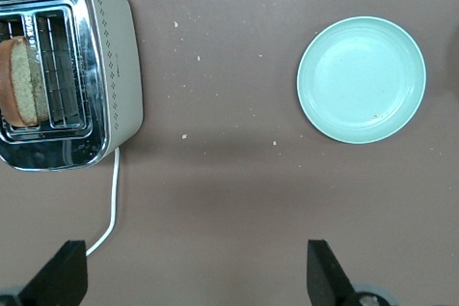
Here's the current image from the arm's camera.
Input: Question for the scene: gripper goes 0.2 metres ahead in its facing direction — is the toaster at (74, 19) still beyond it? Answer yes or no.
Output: Yes
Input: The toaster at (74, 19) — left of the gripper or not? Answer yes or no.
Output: Yes
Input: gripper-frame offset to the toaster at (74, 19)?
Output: Left: 0.160 metres / up: 0.138 metres / forward: 0.278 metres
